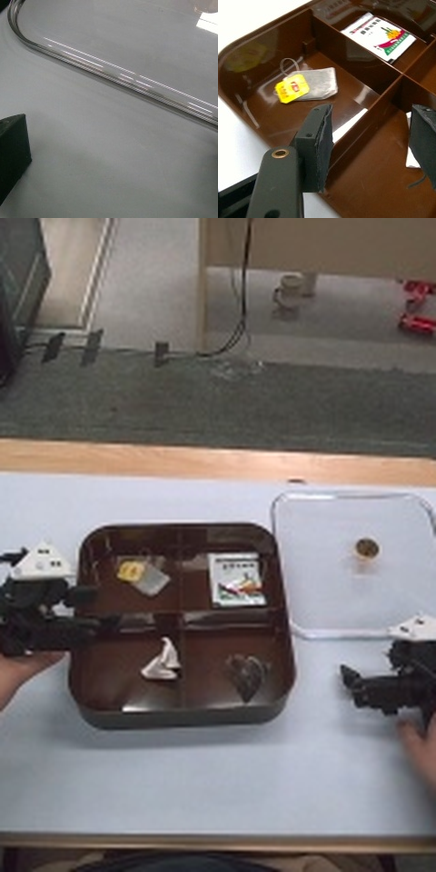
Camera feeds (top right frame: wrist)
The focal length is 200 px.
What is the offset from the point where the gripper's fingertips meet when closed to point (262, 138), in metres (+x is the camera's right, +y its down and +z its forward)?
(-0.068, 0.012, 0.028)

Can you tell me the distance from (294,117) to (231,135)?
0.205 ft

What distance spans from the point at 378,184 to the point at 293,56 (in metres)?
0.172

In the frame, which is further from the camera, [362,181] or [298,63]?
[298,63]

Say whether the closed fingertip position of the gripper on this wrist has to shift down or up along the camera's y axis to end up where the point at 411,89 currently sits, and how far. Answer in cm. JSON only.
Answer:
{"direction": "up", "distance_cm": 2.6}

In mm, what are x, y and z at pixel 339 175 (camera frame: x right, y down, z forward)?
(12, 61, 179)

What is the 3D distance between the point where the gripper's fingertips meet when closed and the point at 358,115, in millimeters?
98

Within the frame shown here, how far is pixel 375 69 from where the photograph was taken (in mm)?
199

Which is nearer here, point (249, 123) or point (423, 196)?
point (249, 123)

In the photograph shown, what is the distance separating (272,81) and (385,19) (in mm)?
187

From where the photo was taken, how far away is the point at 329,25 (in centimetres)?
21.2

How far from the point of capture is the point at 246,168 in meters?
0.189

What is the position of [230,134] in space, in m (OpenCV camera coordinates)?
(-0.093, 0.025, 0.206)

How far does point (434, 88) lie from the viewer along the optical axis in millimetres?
225

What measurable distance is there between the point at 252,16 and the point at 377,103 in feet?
0.760

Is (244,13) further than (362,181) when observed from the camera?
Yes

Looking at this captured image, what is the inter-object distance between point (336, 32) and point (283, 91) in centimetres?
8.4

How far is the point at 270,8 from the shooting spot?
0.302 meters

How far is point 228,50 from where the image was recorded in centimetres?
18.0

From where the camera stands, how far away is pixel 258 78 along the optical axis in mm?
223

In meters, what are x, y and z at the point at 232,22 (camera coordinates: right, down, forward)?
(-0.127, -0.118, 0.287)

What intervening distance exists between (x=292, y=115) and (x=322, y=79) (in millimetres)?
52

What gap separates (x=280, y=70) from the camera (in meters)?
0.237

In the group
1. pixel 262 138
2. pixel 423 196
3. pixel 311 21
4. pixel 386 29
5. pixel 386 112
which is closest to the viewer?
pixel 262 138

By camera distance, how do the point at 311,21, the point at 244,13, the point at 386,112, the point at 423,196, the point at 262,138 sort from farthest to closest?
the point at 244,13, the point at 311,21, the point at 386,112, the point at 423,196, the point at 262,138

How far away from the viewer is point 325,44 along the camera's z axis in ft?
0.776

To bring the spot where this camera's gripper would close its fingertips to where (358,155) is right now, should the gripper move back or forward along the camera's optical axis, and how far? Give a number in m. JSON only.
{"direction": "forward", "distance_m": 0.076}
